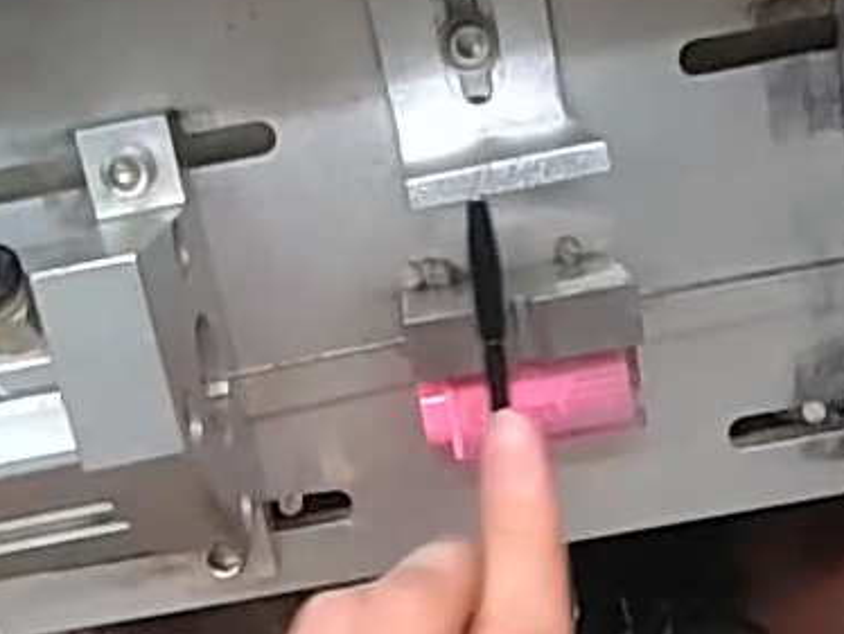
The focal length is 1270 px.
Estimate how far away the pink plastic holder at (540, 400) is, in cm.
27.6
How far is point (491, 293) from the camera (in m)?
0.23
